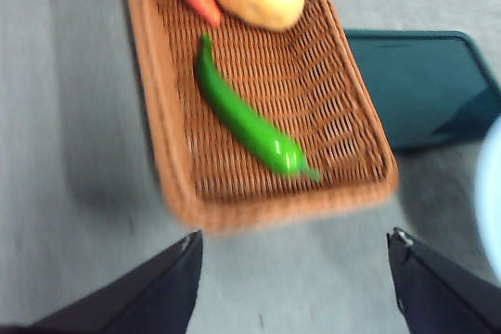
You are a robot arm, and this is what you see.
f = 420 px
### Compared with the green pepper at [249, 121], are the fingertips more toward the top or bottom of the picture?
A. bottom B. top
A

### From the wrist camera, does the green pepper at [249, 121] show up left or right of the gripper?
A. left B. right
A

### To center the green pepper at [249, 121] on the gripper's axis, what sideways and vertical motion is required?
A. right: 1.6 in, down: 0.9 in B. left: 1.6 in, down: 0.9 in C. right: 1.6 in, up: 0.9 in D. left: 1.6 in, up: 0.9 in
B

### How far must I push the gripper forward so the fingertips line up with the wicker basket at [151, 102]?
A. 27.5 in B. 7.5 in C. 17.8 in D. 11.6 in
B

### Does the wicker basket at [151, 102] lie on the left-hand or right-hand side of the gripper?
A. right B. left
B

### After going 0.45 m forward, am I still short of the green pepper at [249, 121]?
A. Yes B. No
B

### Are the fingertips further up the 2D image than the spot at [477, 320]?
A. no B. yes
B

